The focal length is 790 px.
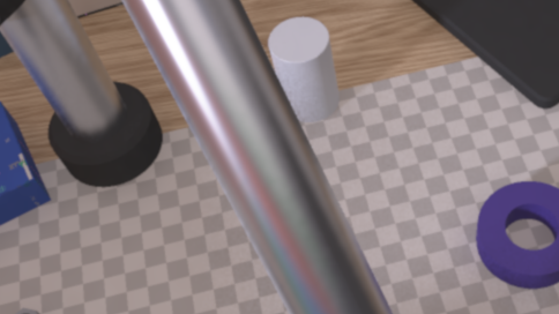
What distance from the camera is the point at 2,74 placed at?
630 millimetres

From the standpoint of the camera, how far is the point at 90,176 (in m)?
0.537

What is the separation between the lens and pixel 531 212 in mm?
476

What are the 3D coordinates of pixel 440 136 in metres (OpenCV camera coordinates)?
(0.110, -0.014, 0.530)

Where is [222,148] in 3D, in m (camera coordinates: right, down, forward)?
(-0.022, -0.003, 0.308)

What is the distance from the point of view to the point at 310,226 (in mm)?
313

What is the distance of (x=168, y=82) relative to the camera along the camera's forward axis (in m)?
0.313

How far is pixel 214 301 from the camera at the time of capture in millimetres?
489

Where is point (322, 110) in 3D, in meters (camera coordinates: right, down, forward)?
(0.030, -0.032, 0.546)

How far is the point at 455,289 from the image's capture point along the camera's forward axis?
46.5cm

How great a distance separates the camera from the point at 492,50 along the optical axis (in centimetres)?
54.9

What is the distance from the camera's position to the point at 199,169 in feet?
1.799
